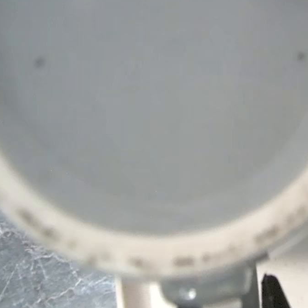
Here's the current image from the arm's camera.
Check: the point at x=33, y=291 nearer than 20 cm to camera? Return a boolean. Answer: True
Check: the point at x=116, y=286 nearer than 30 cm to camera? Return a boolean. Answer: True
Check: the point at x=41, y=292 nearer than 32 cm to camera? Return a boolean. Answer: True
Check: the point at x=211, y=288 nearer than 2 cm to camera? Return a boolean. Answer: False
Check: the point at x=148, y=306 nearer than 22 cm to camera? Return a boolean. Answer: True
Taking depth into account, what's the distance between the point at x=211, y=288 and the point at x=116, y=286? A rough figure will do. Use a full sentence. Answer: The Euclidean distance from the point at x=211, y=288 to the point at x=116, y=286 measures 11 cm.
